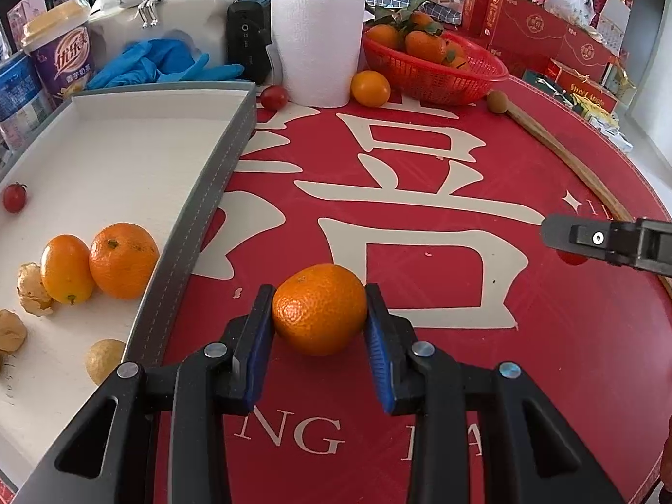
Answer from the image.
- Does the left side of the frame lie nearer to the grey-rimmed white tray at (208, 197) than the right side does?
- Yes
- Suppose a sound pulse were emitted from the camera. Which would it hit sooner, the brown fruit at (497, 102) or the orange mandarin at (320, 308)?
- The orange mandarin
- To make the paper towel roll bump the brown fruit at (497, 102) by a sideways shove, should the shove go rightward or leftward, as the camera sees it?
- Rightward
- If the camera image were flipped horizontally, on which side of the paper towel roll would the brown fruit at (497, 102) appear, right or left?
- Left
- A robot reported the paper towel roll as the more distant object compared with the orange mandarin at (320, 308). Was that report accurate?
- Yes
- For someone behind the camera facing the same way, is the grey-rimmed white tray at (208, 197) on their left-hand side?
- Yes
